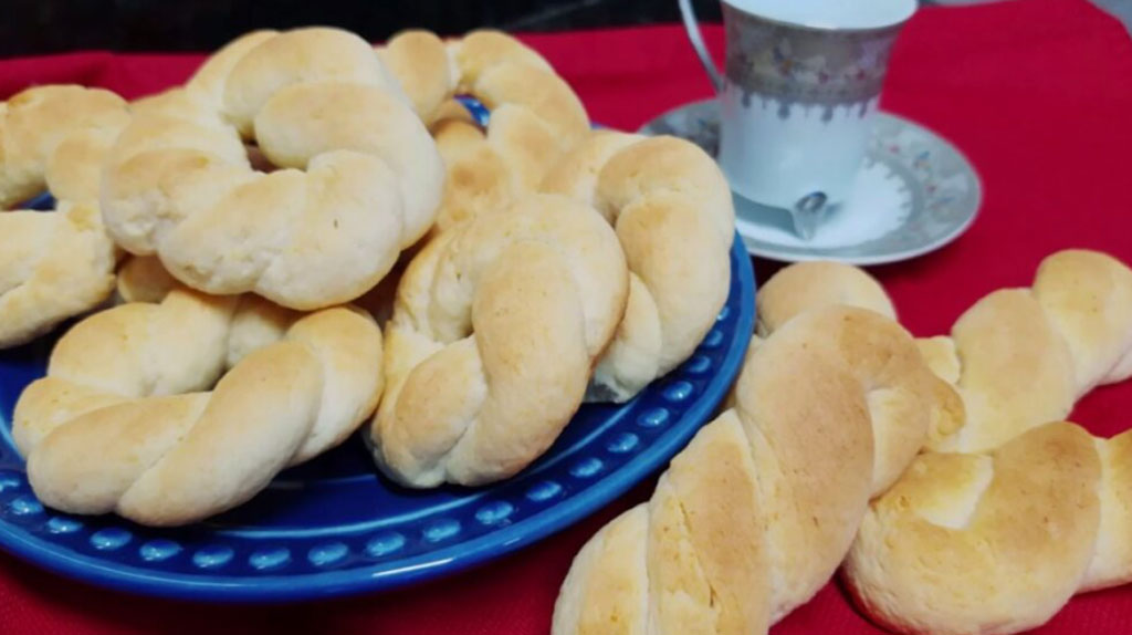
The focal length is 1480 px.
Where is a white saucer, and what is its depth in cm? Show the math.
Position in the image: (879, 205)
Endpoints: (641, 131), (977, 208)
Apparent size = √((977 − 641)² + (208 − 131)²) = 345 px
Actual size ≈ 12.1 cm
Depth = focal length × actual size / apparent size = 1480 × 12.1 / 345 = 51.9 cm
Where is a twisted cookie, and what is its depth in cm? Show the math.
Position in the image: (179, 409)
Endpoints: (19, 447), (379, 355)
Apparent size = √((379 − 19)² + (447 − 355)²) = 372 px
Actual size ≈ 8.9 cm
Depth = focal length × actual size / apparent size = 1480 × 8.9 / 372 = 35.4 cm
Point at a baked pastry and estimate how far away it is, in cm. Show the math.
Position in the image: (763, 486)
Endpoints: (556, 632), (912, 343)
Apparent size = √((912 − 556)² + (632 − 343)²) = 459 px
Actual size ≈ 10.6 cm
Depth = focal length × actual size / apparent size = 1480 × 10.6 / 459 = 34.2 cm
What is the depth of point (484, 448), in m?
0.350
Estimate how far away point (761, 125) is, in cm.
51.1
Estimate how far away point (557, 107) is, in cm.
46.0
